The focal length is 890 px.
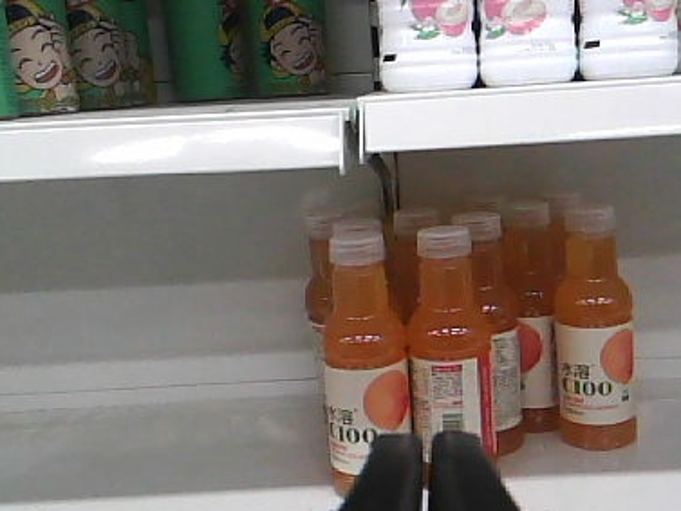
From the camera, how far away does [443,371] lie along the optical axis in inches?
24.99

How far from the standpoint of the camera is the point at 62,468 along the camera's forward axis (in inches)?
30.43

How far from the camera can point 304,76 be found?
76.5 centimetres

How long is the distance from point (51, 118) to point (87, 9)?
18.2 cm

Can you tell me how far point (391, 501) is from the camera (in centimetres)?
9.4

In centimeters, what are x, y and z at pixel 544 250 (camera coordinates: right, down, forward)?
(16.9, -0.4, 73.1)

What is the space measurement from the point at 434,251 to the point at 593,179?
25.8cm

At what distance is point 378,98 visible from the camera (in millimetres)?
491

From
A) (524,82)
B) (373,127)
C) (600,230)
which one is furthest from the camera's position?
(600,230)

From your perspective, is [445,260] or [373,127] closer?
[373,127]

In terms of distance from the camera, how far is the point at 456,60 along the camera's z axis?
0.560 m

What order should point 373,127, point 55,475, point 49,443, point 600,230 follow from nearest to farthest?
point 373,127
point 600,230
point 55,475
point 49,443

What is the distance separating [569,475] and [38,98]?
0.463 metres

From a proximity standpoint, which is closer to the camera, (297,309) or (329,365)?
(329,365)

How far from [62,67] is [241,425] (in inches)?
14.10

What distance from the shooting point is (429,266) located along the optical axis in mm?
642

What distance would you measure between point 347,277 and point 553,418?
23.6cm

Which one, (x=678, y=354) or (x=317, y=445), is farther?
(x=678, y=354)

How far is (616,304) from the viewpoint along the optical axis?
27.05 inches

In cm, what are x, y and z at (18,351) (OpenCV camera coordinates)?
(-31.3, 9.5, 91.2)

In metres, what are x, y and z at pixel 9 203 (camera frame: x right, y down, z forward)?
(-0.310, -0.049, 0.884)

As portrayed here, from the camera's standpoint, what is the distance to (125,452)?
2.606 ft

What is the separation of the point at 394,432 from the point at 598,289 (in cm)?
19.8
